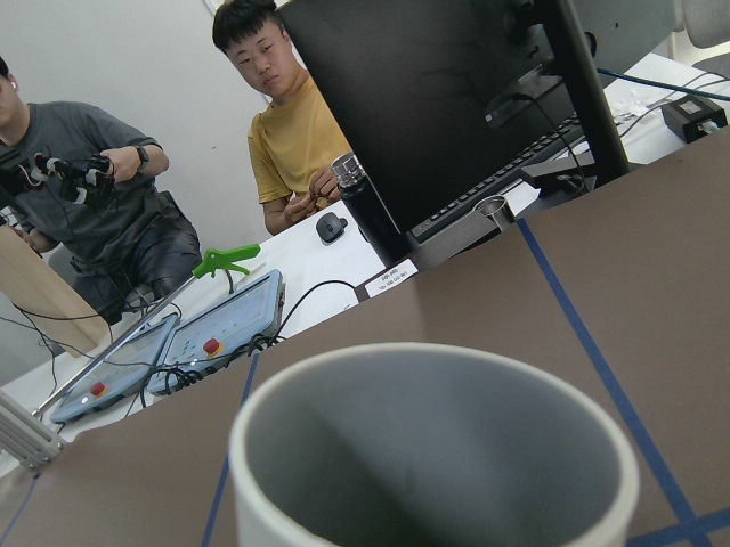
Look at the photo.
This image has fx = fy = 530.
camera range to the spot at [220, 253]	1.240 m
camera range to the spot at [270, 426]	0.127 m
camera range to the spot at [593, 122]	0.655 m
camera range to the spot at [686, 136]	0.769 m
camera range to the spot at [494, 527]	0.145 m
camera range to the spot at [610, 51]	0.738 m
straight-line distance the spot at [494, 527] to the spot at [220, 253]	1.164 m
